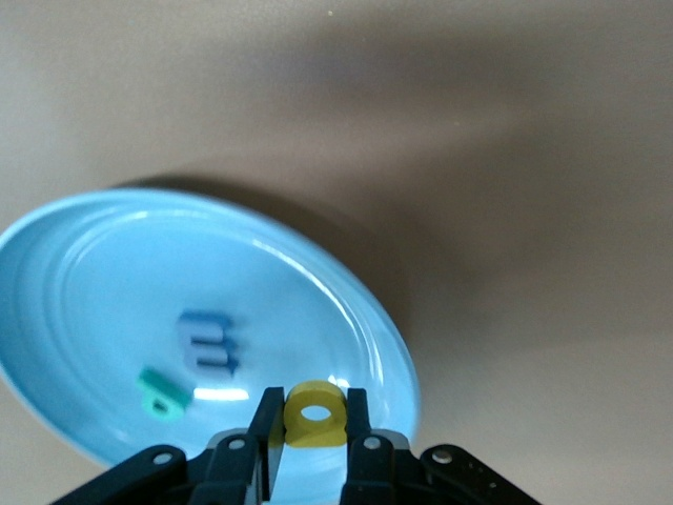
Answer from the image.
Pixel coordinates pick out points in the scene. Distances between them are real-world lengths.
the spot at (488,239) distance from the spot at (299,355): 3.8 inches
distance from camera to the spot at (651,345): 6.6 inches
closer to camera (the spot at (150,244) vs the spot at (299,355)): The spot at (150,244)
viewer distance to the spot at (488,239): 6.0 inches
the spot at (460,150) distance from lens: 5.4 inches
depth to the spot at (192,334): 7.3 inches
